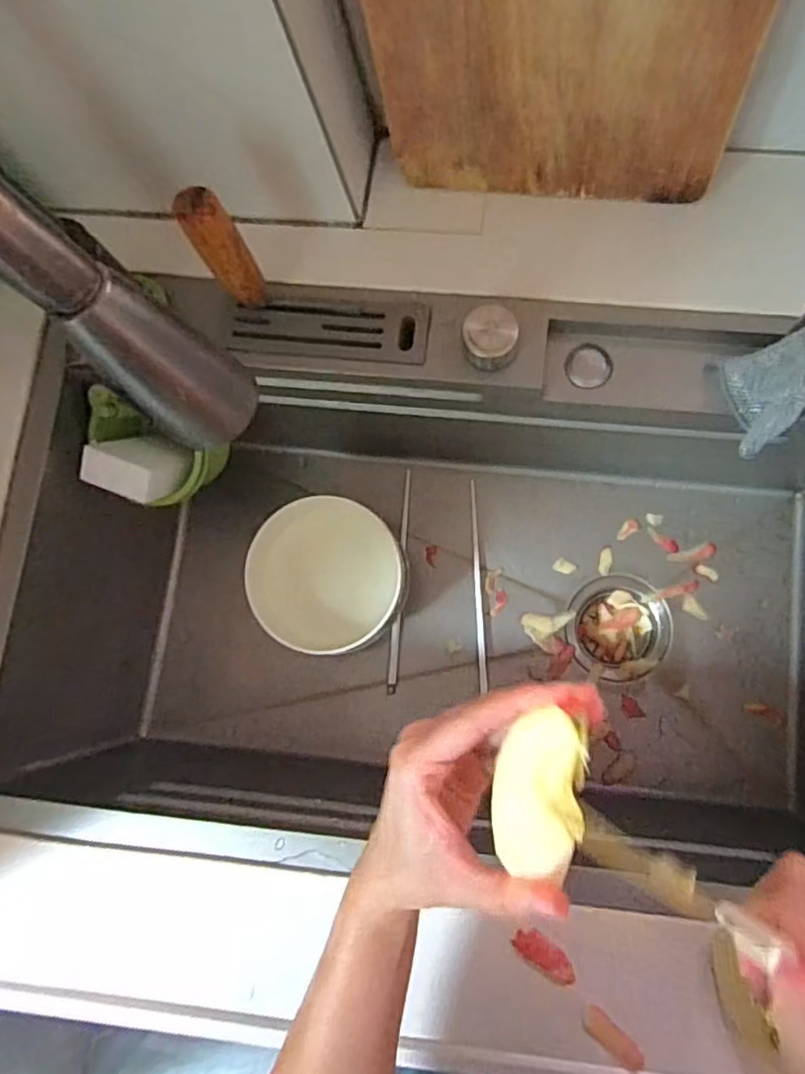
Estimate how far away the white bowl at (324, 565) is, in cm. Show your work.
Opposite edges: (243, 576), (405, 576)
Physical size ≈ 16.5 cm
Apparent size = 405 - 243 = 162 px
Focal length ≈ 620 px
Distance from the camera = focal length · physical size / apparent size = 620 · 16.5 / 162 = 63.1 cm
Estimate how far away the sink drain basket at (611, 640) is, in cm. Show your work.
Opposite edges: (620, 575), (620, 683)
Physical size ≈ 11.9 cm
Apparent size = 683 - 575 = 108 px
Distance from the camera = focal length · physical size / apparent size = 620 · 11.9 / 108 = 68.3 cm
